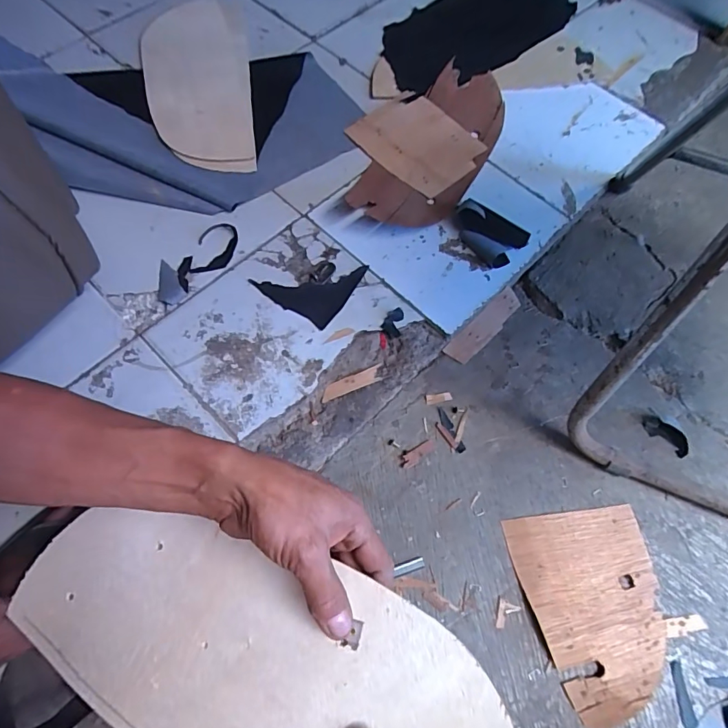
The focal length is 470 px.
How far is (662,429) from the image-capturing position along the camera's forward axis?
59.5 centimetres

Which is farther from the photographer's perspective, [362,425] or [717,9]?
[717,9]

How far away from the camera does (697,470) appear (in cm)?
58.3

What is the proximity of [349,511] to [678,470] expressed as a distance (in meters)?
0.479

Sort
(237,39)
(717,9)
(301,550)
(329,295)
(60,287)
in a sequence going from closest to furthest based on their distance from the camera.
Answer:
(301,550), (60,287), (329,295), (237,39), (717,9)

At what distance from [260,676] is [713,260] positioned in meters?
0.449

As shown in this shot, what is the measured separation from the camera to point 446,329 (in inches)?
25.87

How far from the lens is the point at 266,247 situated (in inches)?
27.33

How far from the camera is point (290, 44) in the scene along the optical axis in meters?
0.869

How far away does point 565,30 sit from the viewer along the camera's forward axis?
2.980ft

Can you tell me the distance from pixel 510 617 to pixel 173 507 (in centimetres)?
39.3

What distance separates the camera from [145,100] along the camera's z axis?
2.629ft

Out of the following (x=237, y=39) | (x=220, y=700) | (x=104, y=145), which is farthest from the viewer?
(x=237, y=39)

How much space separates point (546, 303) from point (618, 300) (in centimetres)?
10.3

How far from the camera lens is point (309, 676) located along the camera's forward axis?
0.306m

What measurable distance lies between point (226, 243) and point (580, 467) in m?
0.572

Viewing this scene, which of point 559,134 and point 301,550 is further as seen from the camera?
point 559,134

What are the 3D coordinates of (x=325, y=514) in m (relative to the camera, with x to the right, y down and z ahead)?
(-0.025, 0.098, 0.305)

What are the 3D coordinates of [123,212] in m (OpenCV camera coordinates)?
(-0.362, -0.229, 0.707)

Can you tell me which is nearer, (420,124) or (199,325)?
(199,325)

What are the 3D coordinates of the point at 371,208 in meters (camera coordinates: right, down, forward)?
(0.012, -0.234, 0.704)

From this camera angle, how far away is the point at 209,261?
2.242ft

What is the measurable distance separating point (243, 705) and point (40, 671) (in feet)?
0.995
